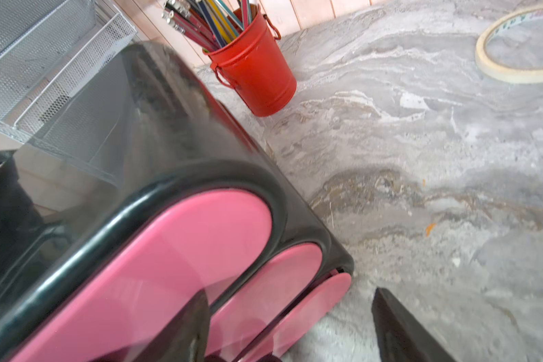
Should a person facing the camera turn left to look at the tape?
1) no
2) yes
2
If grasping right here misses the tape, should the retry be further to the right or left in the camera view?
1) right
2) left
1
